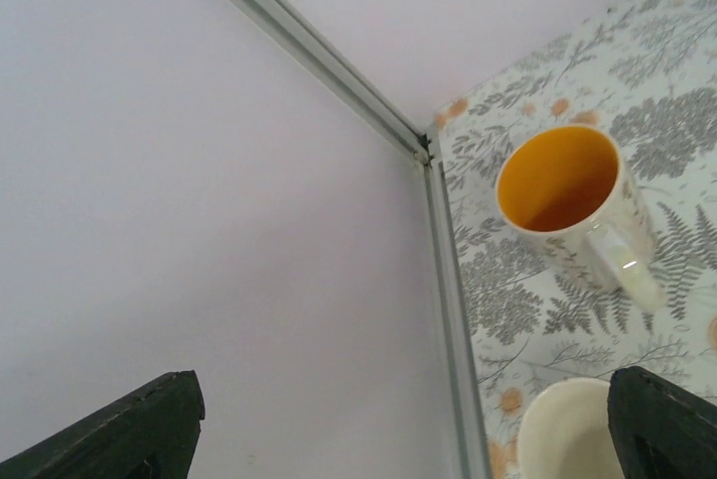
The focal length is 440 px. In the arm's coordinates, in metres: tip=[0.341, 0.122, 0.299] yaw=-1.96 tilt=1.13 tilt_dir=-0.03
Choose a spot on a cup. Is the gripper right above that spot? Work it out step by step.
Cup: at (565, 446)
Going straight down, the gripper lands at: (663, 476)
Offset right in the picture ≈ -0.047 m
Offset up in the picture ≈ 0.017 m
Picture right, in the arm's axes = (cos(yaw), sin(yaw)) = (cos(-1.96), sin(-1.96)) = (-0.379, -0.925)
Picture up, in the arm's axes = (-sin(yaw), cos(yaw)) = (0.925, -0.379)
Move = offset right × picture right + offset up × picture up = -0.047 × (-0.379, -0.925) + 0.017 × (0.925, -0.379) = (0.034, 0.037) m
New position = tip + move = (0.341, 0.122) + (0.034, 0.037) = (0.375, 0.159) m
Distance to move = √(0.034² + 0.037²) = 0.050 m
Lined up (within 0.02 m)? 0.050 ≥ 0.02, so no
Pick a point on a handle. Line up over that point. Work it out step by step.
Handle: at (627, 266)
Going straight down, the gripper lands at: (663, 476)
Offset right in the picture ≈ 0.030 m (as if seen from straight overhead; perspective puts the point's pixel left of the landing spot)
Offset up in the picture ≈ 0.104 m
Picture right, in the arm's axes = (cos(yaw), sin(yaw)) = (cos(-1.96), sin(-1.96)) = (-0.379, -0.925)
Picture up, in the arm's axes = (-sin(yaw), cos(yaw)) = (0.925, -0.379)
Move = offset right × picture right + offset up × picture up = 0.030 × (-0.379, -0.925) + 0.104 × (0.925, -0.379) = (0.085, -0.067) m
New position = tip + move = (0.341, 0.122) + (0.085, -0.067) = (0.426, 0.055) m
Distance to move = √(0.085² + (-0.067)²) = 0.108 m
Lined up before moving (within 0.02 m)? 0.108 ≥ 0.02, so no
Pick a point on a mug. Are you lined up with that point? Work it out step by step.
Mug: at (571, 202)
Going straight down, the gripper lands at: (663, 476)
Offset right in the picture ≈ -0.003 m
Offset up in the picture ≈ 0.204 m
Picture right, in the arm's axes = (cos(yaw), sin(yaw)) = (cos(-1.96), sin(-1.96)) = (-0.379, -0.925)
Picture up, in the arm's axes = (-sin(yaw), cos(yaw)) = (0.925, -0.379)
Move = offset right × picture right + offset up × picture up = -0.003 × (-0.379, -0.925) + 0.204 × (0.925, -0.379) = (0.190, -0.075) m
New position = tip + move = (0.341, 0.122) + (0.190, -0.075) = (0.531, 0.047) m
Distance to move = √(0.190² + (-0.075)²) = 0.204 m
Lined up (within 0.02 m)? 0.204 ≥ 0.02, so no
